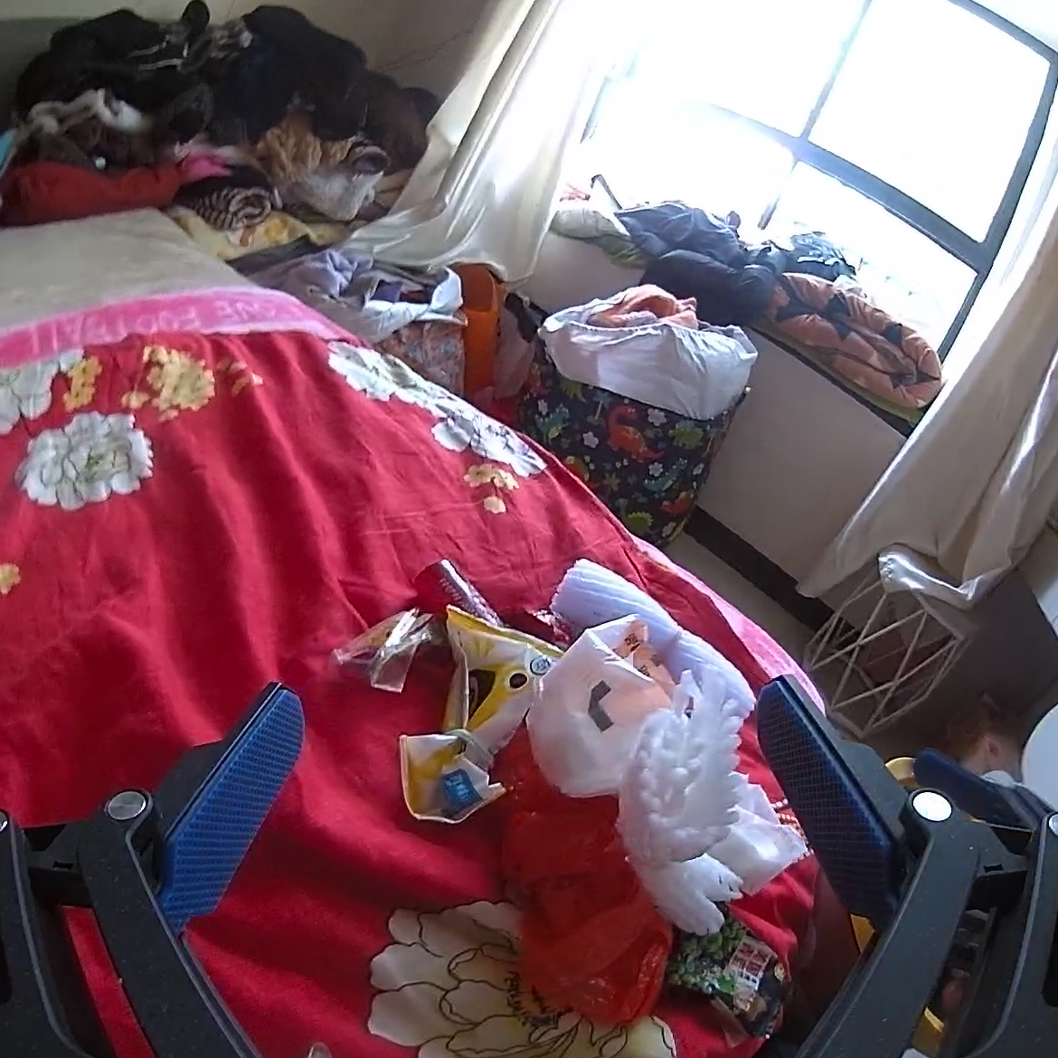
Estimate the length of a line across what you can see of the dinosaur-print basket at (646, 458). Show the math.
Actual size ≈ 49.9 cm
Opposite edges: (517, 409), (708, 469)
Size in the image = √((708 − 517)² + (469 − 409)²) = 200 px
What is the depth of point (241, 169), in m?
1.15
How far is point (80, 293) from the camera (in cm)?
53.5
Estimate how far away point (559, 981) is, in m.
0.15
